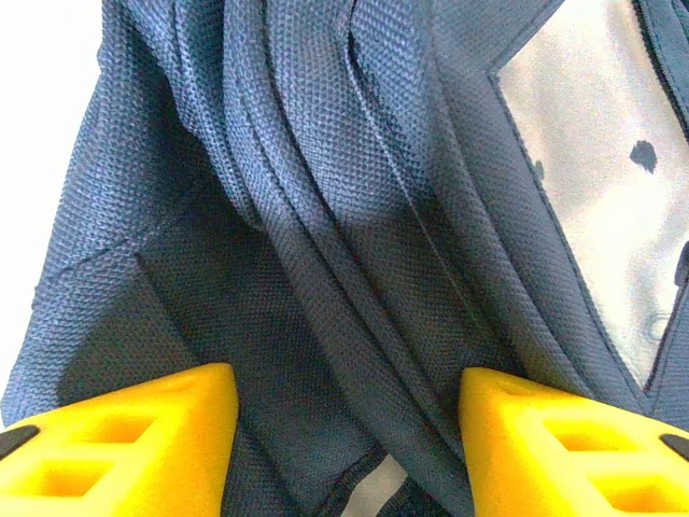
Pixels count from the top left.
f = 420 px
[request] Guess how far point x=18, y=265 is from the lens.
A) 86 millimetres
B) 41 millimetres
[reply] A
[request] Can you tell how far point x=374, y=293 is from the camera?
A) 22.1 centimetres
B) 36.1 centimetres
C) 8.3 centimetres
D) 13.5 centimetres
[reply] C
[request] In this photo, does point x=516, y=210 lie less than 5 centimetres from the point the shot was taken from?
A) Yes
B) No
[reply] B
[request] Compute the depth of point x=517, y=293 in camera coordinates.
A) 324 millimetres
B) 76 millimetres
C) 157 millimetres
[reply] B
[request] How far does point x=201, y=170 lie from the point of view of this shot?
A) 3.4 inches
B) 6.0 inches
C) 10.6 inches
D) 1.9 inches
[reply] A
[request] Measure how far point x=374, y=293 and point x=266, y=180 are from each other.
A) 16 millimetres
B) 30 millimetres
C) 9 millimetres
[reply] B
